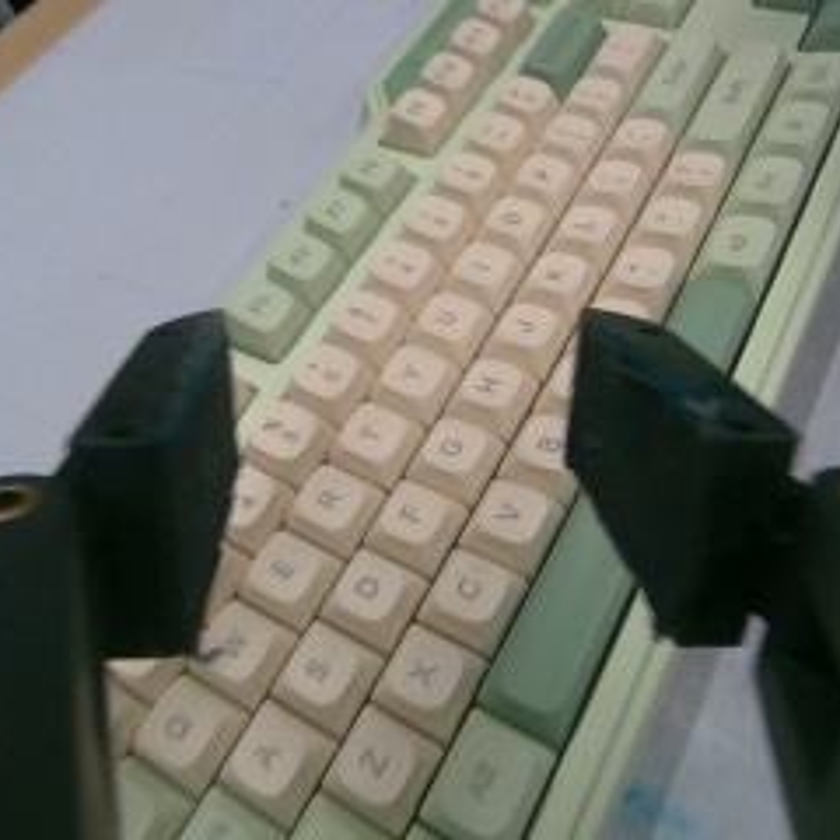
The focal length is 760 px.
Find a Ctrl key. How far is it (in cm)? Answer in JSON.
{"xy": [502, 761], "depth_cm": 13.7}
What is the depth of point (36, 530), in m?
0.071
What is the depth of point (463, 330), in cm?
19.1
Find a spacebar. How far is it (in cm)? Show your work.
Position in the image: (551, 656)
Opposite edges: (526, 601), (607, 642)
Apparent span = √((607 − 526)² + (642 − 601)²) = 91 px
Actual span ≈ 1.7 cm
Depth = focal length × actual span / apparent span = 760 × 1.7 / 91 = 14.2 cm
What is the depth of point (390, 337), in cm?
19.3
